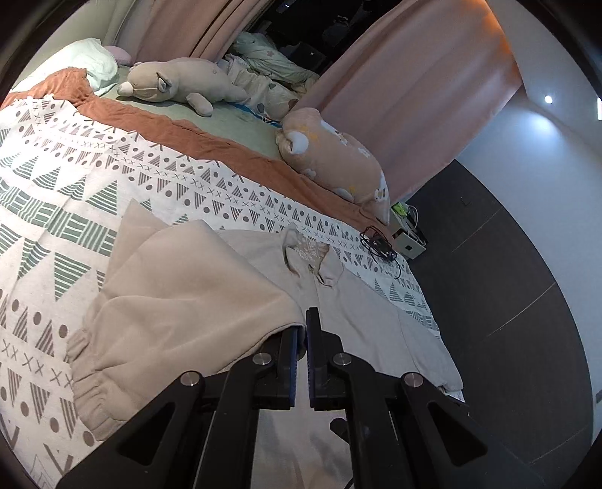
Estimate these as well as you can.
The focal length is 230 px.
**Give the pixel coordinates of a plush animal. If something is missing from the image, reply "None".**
[176, 82]

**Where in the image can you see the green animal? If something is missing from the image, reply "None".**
None

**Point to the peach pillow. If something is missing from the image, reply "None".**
[334, 158]

